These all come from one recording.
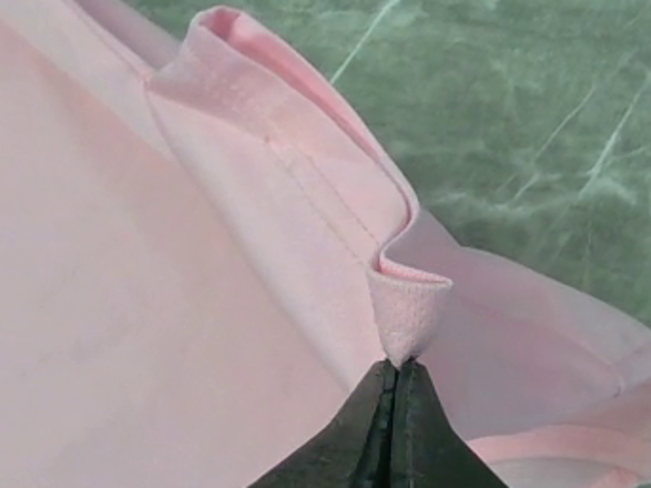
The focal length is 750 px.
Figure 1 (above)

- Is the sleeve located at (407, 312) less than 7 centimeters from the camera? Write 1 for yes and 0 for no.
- 0
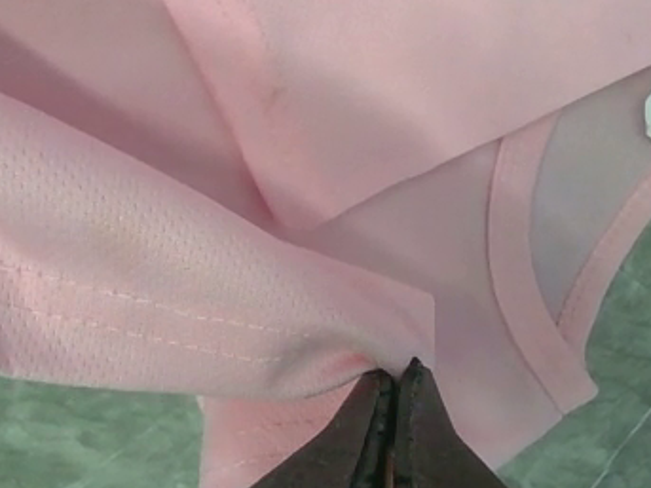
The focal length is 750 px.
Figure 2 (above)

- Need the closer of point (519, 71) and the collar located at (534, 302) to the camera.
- Point (519, 71)
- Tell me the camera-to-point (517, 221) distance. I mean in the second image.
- 20.5 centimeters
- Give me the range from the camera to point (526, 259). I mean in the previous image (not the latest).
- 30.8 centimeters
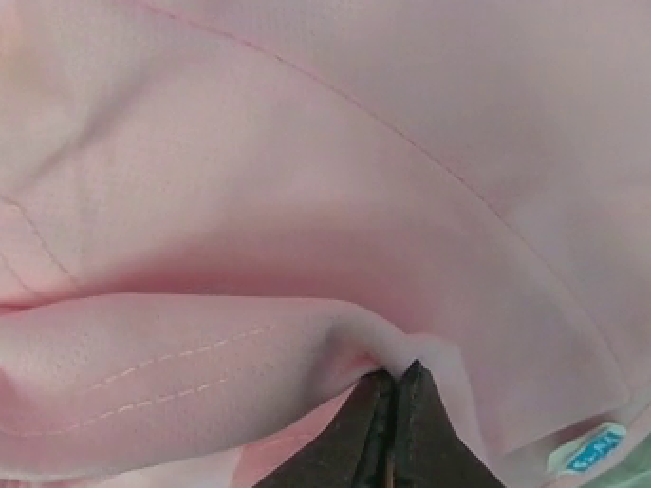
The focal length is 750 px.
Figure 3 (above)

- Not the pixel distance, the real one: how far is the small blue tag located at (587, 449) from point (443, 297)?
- 8.6 centimeters
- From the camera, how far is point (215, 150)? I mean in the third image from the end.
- 23.9 centimeters
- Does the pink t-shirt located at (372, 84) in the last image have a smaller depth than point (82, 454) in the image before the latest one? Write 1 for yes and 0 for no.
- 1
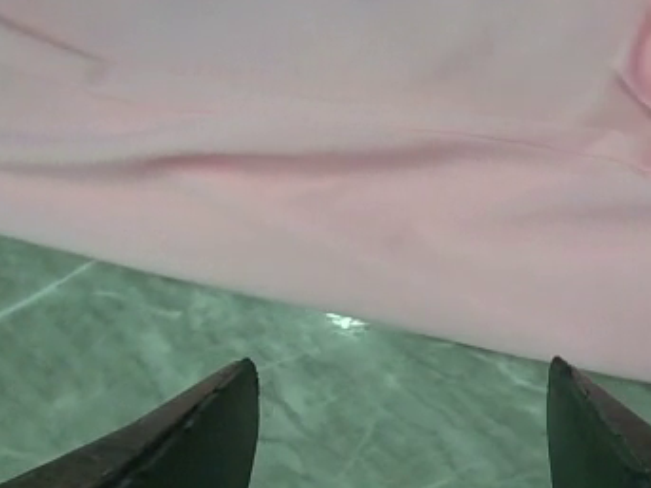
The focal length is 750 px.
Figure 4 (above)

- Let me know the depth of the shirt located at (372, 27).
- 29.8 centimeters
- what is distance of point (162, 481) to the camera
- 9.9 centimeters
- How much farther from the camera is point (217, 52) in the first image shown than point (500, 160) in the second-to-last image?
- 6.2 centimeters
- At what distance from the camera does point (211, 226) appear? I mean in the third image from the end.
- 14.6 centimeters
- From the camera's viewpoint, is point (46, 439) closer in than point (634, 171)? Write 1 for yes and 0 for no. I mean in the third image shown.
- 1
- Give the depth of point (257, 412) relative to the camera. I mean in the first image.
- 31.3 centimeters
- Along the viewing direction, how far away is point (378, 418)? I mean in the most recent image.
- 29.4 centimeters
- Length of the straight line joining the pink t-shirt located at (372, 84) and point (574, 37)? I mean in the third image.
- 4.4 centimeters
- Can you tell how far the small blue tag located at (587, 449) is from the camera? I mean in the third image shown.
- 22.4 centimeters
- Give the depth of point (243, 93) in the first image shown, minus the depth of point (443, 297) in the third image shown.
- 4.8 centimeters
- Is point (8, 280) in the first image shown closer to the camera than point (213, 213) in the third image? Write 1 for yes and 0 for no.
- 0
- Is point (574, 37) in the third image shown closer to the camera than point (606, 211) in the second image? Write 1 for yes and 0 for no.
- 1
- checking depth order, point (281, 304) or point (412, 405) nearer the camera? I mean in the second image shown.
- Point (412, 405)
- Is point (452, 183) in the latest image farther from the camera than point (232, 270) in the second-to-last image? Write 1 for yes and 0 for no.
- 1
